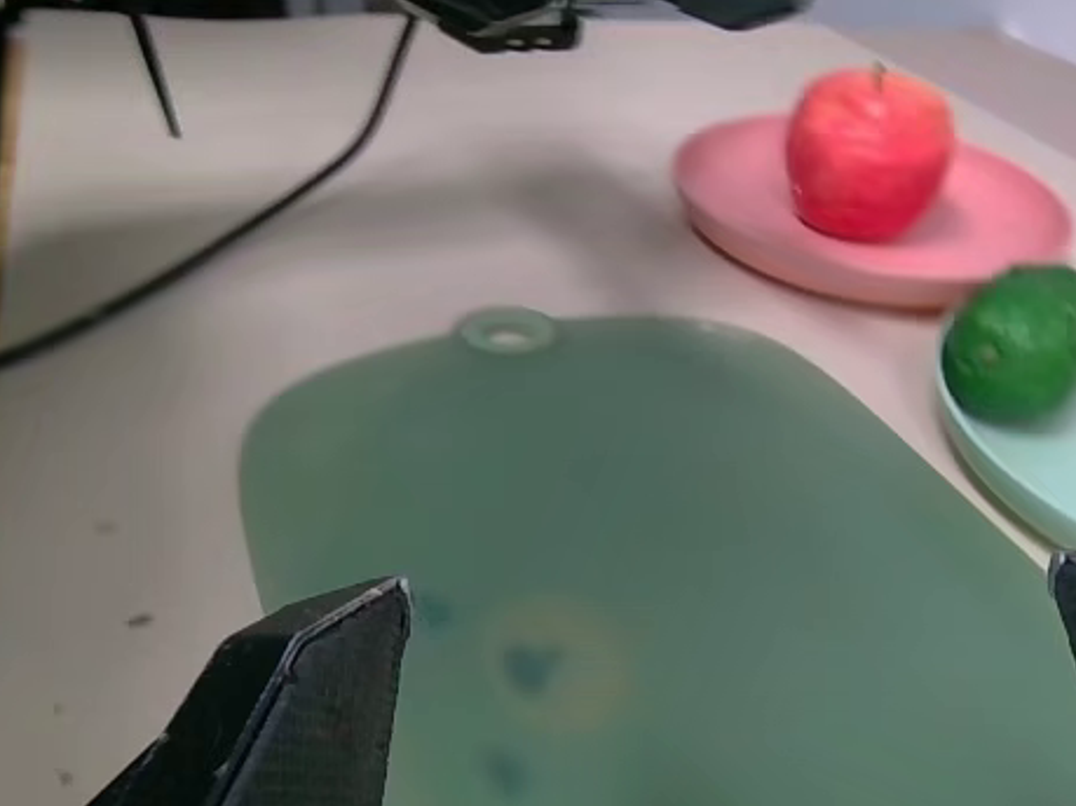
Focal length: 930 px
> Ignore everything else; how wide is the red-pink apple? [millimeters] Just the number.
76
